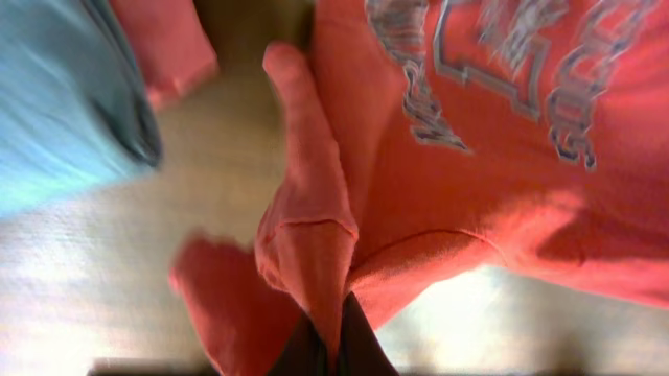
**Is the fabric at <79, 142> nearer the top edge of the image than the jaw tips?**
Yes.

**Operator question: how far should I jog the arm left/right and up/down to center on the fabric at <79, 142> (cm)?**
Left by 11.9 cm; up by 2.2 cm.

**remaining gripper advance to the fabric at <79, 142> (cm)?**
8.0 cm.

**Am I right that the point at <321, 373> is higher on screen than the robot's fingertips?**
No.

